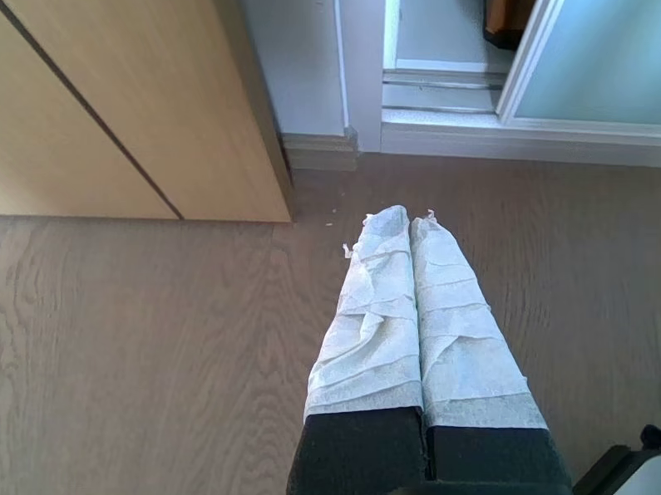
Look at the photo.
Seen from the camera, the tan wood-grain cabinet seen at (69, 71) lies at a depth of 46.6 cm.
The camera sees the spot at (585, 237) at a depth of 76.6 cm.
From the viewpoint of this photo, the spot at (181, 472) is 67.6 cm away.
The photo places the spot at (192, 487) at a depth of 66.9 cm.
